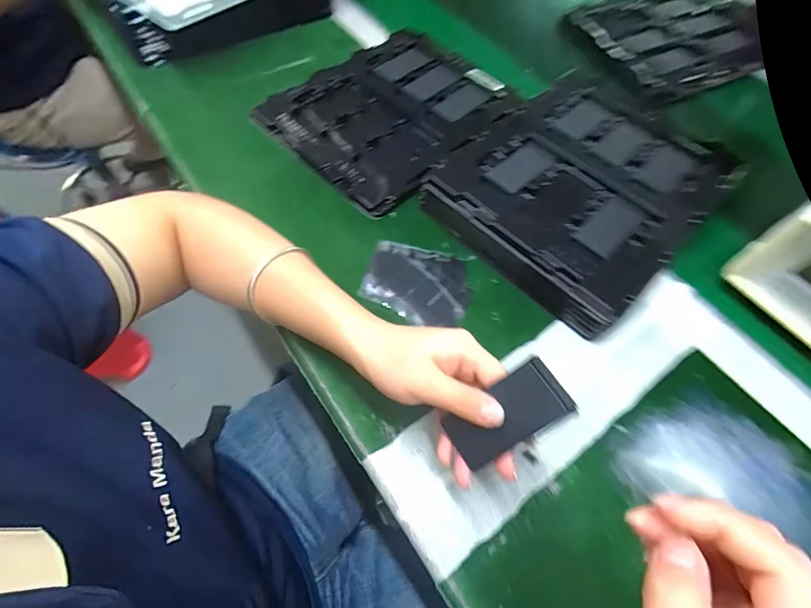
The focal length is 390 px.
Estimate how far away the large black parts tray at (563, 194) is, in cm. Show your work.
Edges: (453, 152), (635, 300)
Real size: about 24.5 cm
Size in the image = sqrt((635 - 453)^2 + (300 - 152)^2) = 235 px
Distance = focal length * real size / size in the image = 390 * 24.5 / 235 = 40.7 cm
